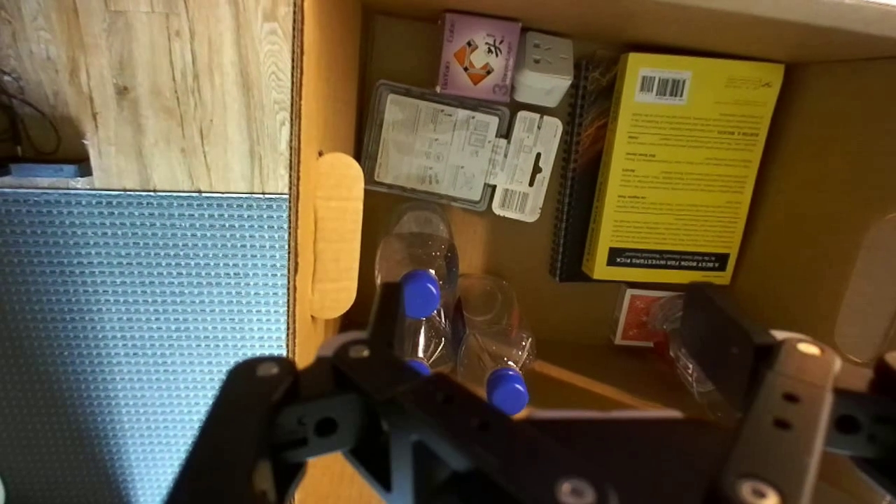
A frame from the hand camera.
[request] Listing the yellow book and the white adapter by position from left to right, someone accidentally reversed the order. Which ended up first, the yellow book or the white adapter?
[reply] The yellow book.
[request] Suppose the arm on whichever side of the frame is closer handles the red card deck. Is that the right-side arm?
[reply] Yes.
[request] If the wrist camera rolled 180 degrees about its lens axis, on which side of the yellow book would the white adapter appear, right or left?
[reply] Right.
[request] Going from the bottom of the image toward the top, which do you get to later: the red card deck or the white adapter?
[reply] The white adapter.
